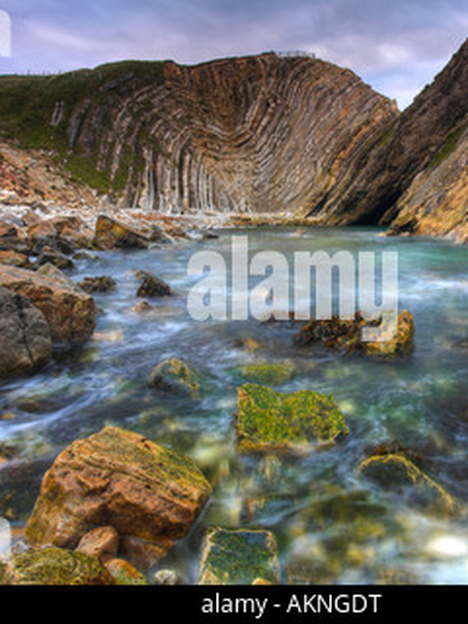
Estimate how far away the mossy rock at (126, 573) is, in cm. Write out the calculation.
Edges: (104, 564), (149, 583)
True span ≈ 27.8 cm
Apparent span = sqrt((149 - 104)^2 + (583 - 564)^2) = 49 px
Focal length ≈ 430 px
Depth = focal length * true span / apparent span = 430 * 27.8 / 49 = 244.0 cm
